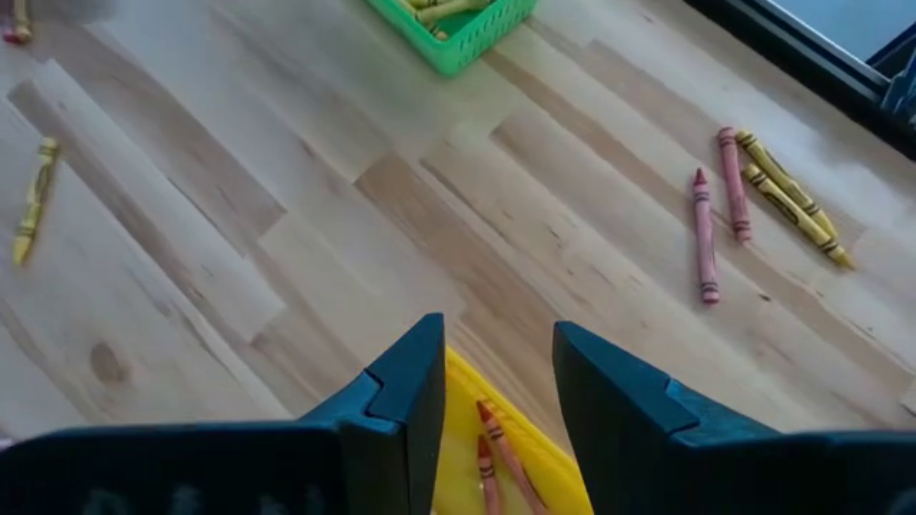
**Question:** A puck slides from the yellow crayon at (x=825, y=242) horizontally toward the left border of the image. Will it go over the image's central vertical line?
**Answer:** Yes.

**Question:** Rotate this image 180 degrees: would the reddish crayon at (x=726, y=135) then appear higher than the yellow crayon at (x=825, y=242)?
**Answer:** No.

